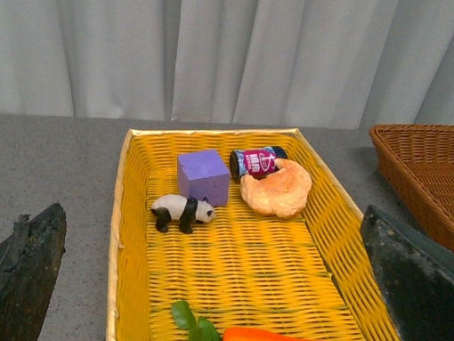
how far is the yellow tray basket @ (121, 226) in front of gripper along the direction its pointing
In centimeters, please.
Close to 21.2 centimeters.

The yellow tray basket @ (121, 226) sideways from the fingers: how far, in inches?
Best guess: 2.8 inches to the left.

